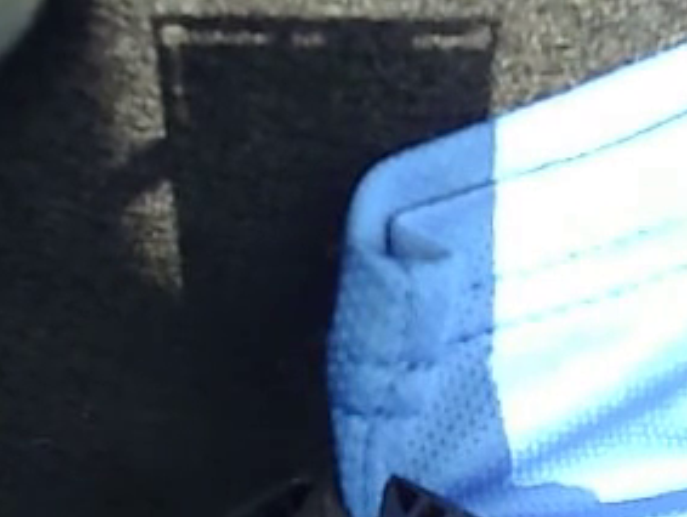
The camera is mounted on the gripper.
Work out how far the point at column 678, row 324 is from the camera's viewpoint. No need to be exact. 6 in.
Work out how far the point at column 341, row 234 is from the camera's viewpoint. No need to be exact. 6 in.
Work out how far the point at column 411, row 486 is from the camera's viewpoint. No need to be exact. 5 in.
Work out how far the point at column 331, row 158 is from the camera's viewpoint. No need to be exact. 6 in.
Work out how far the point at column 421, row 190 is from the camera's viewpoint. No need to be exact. 6 in.
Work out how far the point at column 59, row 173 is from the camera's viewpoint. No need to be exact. 6 in.
